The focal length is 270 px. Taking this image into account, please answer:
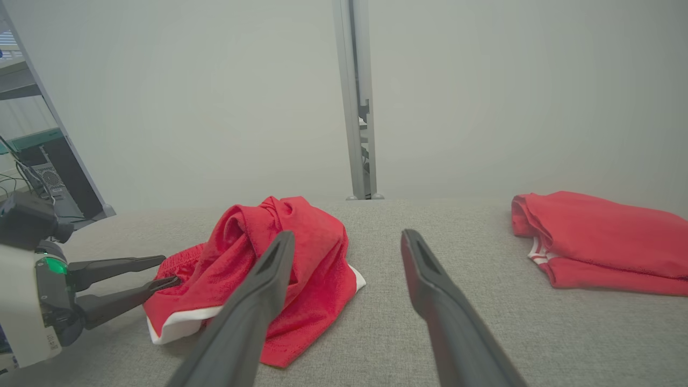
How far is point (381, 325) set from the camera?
0.22 m

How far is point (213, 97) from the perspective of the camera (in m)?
0.71

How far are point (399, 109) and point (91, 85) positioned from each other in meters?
0.90

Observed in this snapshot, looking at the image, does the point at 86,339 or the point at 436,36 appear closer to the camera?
the point at 86,339

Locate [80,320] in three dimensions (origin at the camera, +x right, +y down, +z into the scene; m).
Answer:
(-0.210, 0.084, 0.203)

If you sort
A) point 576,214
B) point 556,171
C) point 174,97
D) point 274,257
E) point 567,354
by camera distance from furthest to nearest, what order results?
1. point 174,97
2. point 556,171
3. point 576,214
4. point 567,354
5. point 274,257

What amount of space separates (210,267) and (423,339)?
0.17 m

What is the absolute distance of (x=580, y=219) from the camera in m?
0.27

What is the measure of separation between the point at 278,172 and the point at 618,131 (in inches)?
33.08

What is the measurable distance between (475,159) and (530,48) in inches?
9.92

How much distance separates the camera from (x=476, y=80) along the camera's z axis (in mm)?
584

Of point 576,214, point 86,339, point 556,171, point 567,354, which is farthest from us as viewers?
point 556,171

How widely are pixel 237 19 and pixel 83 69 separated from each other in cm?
51.7

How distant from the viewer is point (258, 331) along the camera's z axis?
7.0cm

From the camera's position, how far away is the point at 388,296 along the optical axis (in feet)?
0.79

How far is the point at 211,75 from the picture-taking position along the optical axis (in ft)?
2.23

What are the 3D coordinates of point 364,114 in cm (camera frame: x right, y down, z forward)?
(5.0, -25.5, 67.1)

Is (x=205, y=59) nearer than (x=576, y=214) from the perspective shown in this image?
No

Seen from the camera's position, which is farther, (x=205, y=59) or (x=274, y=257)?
(x=205, y=59)

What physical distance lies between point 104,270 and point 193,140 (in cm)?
63.0

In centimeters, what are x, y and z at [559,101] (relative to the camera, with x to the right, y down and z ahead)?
(47.4, -25.2, 56.9)

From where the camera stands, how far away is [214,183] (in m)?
0.84

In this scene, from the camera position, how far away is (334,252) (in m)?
0.25
